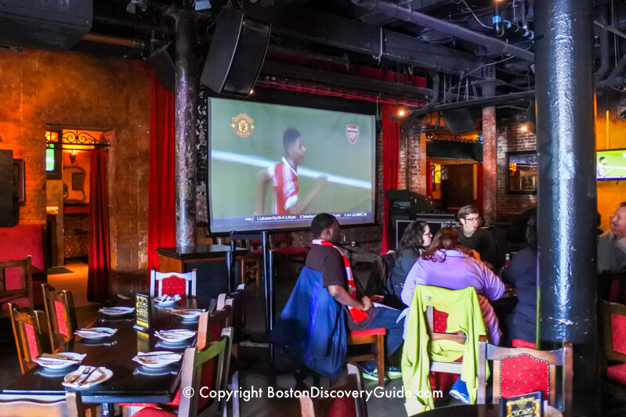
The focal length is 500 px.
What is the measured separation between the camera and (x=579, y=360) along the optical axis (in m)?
2.28

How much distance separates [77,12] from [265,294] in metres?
2.40

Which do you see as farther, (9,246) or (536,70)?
(9,246)

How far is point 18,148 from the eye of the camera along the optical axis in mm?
5660

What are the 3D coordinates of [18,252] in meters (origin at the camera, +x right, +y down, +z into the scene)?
(-3.13, 0.47, 5.31)

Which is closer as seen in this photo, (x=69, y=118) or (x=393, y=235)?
(x=69, y=118)

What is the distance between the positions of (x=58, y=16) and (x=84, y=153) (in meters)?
7.38

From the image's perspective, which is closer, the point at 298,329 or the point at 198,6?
the point at 298,329

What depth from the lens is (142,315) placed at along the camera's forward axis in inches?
106

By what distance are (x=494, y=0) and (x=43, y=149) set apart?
5076mm

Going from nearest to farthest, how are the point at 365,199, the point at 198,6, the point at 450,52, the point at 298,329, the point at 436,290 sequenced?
the point at 436,290 → the point at 298,329 → the point at 198,6 → the point at 450,52 → the point at 365,199

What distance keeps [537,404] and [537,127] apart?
135 centimetres

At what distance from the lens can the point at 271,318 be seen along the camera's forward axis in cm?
389

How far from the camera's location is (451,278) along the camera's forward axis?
9.85 feet

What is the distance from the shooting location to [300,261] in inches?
282

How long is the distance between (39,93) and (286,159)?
3336mm

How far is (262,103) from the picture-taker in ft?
23.8

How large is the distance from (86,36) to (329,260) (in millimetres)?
4236

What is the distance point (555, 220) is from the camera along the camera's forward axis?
89.6 inches

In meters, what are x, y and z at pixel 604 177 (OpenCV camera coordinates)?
(4.58, -0.49, 7.85)

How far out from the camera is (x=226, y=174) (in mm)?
6926

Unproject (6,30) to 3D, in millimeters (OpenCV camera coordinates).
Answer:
(-2154, -1256, 3512)

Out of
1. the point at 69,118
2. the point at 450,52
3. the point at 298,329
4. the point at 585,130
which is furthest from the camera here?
the point at 450,52
